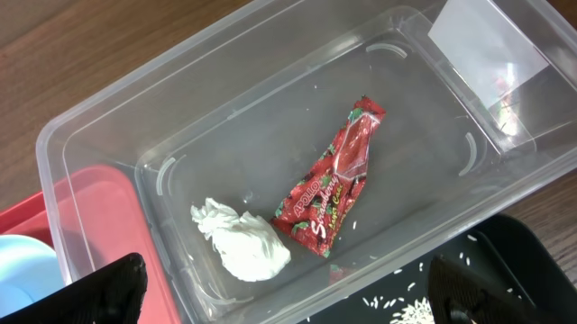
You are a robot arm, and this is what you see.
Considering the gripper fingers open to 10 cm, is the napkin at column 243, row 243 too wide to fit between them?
No.
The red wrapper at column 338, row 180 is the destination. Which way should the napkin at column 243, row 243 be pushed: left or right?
right
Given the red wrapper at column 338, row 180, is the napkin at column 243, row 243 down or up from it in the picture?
down
